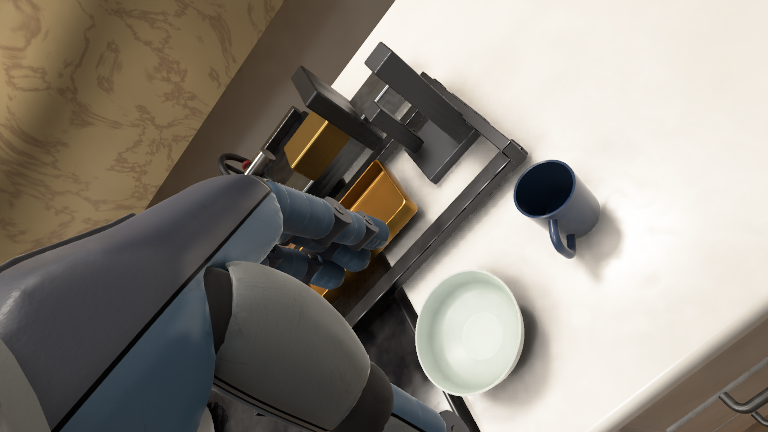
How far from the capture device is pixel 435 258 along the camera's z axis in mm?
690

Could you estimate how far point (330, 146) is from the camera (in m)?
0.918

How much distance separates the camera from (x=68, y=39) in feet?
5.810

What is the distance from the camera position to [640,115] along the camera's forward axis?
21.26 inches

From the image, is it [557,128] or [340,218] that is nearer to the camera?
[340,218]

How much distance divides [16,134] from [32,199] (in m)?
0.351

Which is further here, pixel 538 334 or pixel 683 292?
pixel 538 334

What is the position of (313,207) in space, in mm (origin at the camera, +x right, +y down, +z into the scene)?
(-23, -3, 138)

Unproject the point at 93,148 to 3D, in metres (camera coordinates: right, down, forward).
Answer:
(-1.411, -0.328, 2.054)

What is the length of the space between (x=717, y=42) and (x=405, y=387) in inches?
24.13

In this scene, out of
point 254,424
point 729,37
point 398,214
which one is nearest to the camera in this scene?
point 729,37

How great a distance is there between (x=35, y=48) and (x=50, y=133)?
38.4cm

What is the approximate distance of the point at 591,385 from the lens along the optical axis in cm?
46.2

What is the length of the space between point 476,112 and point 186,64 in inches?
68.66

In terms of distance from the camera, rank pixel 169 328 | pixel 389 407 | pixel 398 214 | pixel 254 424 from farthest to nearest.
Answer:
1. pixel 254 424
2. pixel 398 214
3. pixel 389 407
4. pixel 169 328

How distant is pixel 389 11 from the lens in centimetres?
113.8

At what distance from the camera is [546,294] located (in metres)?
0.537

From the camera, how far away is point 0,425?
4.0cm

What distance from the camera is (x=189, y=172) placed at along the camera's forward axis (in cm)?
277.7

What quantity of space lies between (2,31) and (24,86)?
22.3 cm

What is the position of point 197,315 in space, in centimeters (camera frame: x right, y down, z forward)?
(-3.0, 1.6, 6.8)

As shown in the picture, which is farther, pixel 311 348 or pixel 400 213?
pixel 400 213

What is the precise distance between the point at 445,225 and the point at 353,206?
0.244 m
